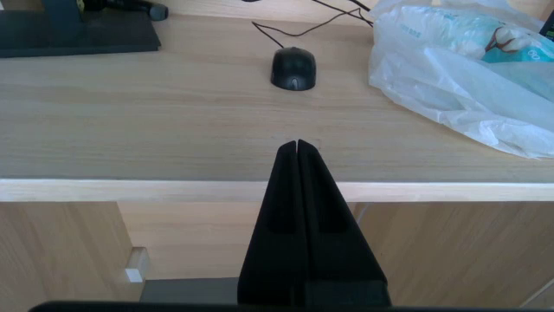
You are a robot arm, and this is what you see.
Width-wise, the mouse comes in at 1.9 inches.
